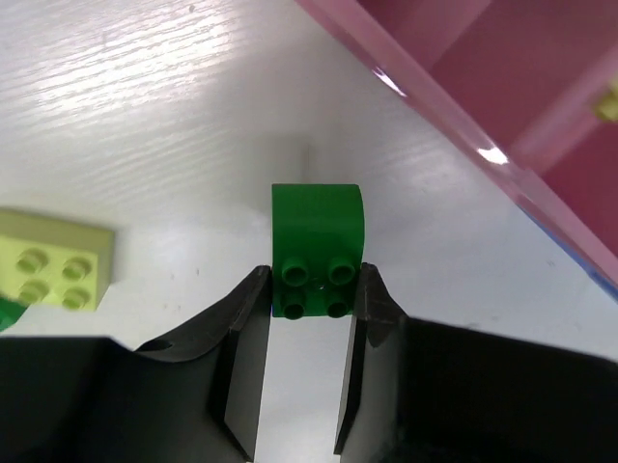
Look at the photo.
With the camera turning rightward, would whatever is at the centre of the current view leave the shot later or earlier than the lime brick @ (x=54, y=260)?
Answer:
Later.
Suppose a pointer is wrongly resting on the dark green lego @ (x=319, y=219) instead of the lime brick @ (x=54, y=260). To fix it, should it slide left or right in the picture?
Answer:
Left.
